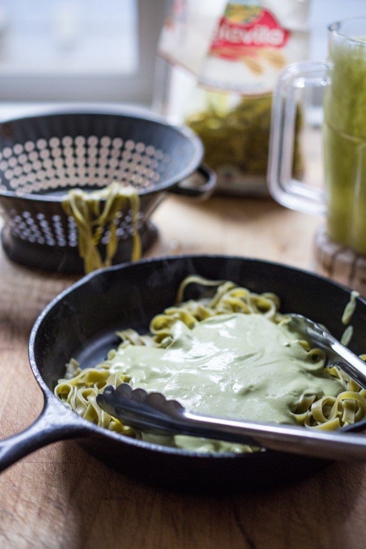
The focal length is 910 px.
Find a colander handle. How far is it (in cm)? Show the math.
Location: (197, 184)
Edge pixels: (170, 192), (215, 176)
Size in the image = √((215 − 170)² + (192 − 176)²) = 48 px
Physical size ≈ 5.0 cm
Depth = focal length × physical size ÷ size in the image = 910 × 5.0 ÷ 48 = 94.8 cm
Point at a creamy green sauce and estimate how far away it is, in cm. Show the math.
Location: (229, 371)
Edge pixels: (112, 366), (339, 383)
Size in the image = √((339 − 112)² + (383 − 366)²) = 228 px
Physical size ≈ 17.8 cm
Depth = focal length × physical size ÷ size in the image = 910 × 17.8 ÷ 228 = 71.0 cm
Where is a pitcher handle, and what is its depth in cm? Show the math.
Location: (286, 139)
Edge pixels: (291, 208), (293, 64)
Size in the image = √((293 − 291)² + (208 − 64)²) = 144 px
Physical size ≈ 14.4 cm
Depth = focal length × physical size ÷ size in the image = 910 × 14.4 ÷ 144 = 91.0 cm
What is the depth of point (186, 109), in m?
1.012
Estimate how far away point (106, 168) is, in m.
0.985
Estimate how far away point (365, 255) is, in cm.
86.0
